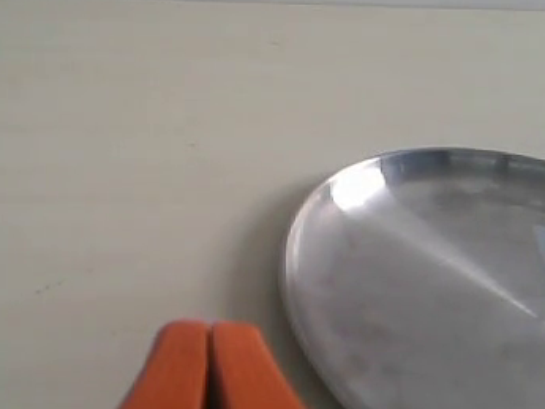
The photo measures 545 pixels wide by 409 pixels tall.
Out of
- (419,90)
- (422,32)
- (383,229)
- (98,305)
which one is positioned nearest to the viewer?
(98,305)

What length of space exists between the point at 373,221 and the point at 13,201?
19.3 centimetres

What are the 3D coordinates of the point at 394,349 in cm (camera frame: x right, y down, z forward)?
(5.4, 6.5, 35.7)

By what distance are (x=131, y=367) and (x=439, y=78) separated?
1.188 ft

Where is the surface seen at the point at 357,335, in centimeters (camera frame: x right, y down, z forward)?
(3.8, 5.9, 35.9)

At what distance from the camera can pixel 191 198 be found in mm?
429

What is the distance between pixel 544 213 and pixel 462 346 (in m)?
0.13

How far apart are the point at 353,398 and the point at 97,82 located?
11.50 inches

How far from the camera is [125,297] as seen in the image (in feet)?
1.18

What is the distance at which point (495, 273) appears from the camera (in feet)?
1.35

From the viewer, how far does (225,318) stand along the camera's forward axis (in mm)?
358

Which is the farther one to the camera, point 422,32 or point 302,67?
point 422,32

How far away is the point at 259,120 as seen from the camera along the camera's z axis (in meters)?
0.51

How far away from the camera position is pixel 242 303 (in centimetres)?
36.8

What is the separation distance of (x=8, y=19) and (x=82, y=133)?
0.17 meters

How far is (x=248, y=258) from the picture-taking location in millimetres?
395

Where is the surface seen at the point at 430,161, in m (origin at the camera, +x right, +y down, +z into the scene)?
(0.093, -0.025, 0.469)

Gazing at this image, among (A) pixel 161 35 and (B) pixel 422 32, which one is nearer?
(A) pixel 161 35

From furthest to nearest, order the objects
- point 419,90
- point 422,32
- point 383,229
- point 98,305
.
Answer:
point 422,32, point 419,90, point 383,229, point 98,305

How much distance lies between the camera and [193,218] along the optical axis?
415 mm

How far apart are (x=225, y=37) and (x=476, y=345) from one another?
0.33 meters

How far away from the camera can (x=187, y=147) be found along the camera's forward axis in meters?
0.47

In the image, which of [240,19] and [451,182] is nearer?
[451,182]
